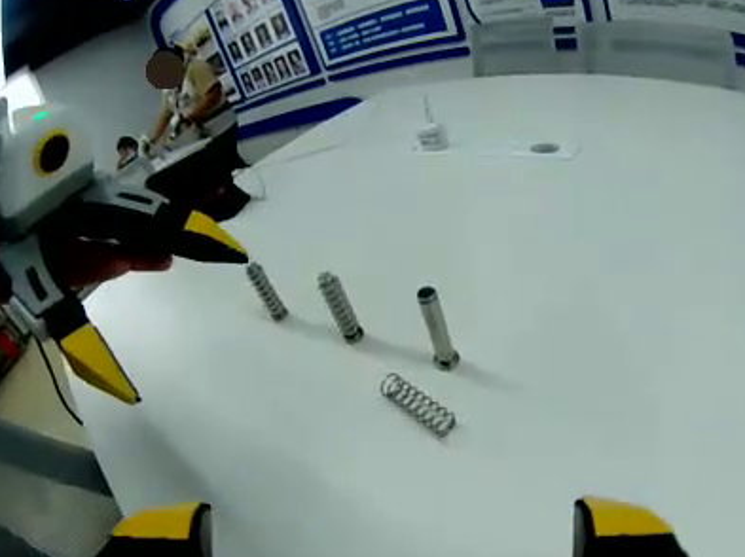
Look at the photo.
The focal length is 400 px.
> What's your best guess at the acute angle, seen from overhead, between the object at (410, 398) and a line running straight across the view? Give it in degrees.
52 degrees
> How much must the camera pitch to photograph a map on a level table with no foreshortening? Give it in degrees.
57 degrees
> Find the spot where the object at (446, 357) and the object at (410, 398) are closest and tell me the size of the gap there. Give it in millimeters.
23 mm
